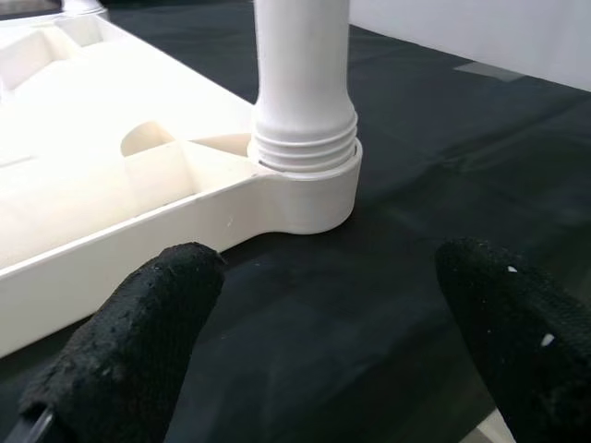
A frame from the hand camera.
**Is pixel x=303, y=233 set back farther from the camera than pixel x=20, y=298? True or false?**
True.

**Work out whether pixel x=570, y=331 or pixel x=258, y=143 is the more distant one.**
Pixel x=258, y=143.

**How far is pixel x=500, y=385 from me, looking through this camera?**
7.4 cm.

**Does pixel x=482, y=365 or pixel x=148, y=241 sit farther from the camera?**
Pixel x=148, y=241.

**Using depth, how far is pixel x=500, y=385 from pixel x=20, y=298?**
15.5 cm.

